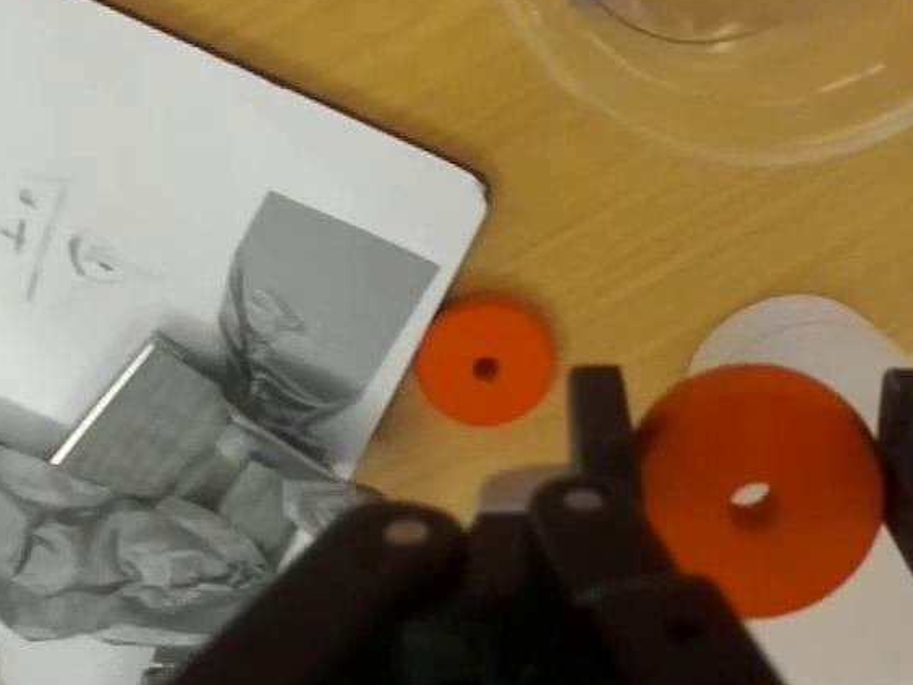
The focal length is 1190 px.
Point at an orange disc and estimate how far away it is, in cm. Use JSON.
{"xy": [756, 450], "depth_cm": 16.2}
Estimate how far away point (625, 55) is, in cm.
29.2
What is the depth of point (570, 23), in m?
0.288
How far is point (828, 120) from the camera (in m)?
0.303
